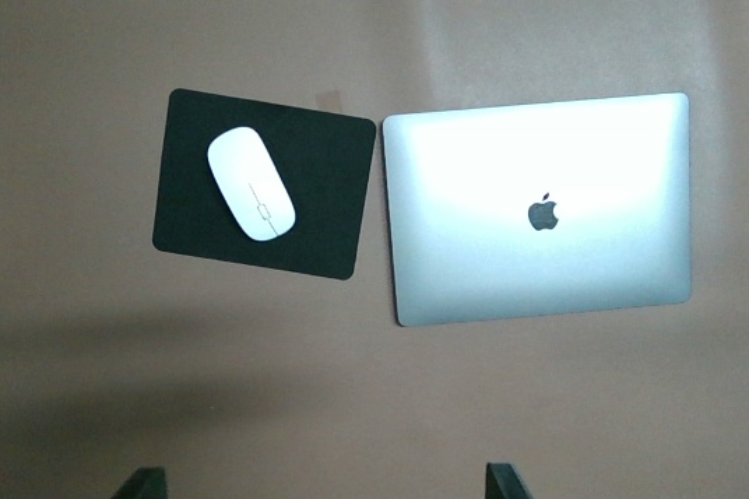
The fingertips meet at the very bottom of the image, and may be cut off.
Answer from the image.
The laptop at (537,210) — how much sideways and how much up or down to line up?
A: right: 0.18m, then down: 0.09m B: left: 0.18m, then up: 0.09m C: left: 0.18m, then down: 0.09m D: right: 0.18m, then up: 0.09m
D
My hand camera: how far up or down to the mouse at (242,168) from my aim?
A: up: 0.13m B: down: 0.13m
A
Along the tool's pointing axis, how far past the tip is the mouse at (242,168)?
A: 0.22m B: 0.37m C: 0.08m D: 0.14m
B
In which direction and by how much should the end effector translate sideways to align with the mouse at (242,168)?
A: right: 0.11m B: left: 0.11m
B
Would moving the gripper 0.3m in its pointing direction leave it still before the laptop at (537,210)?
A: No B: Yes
B
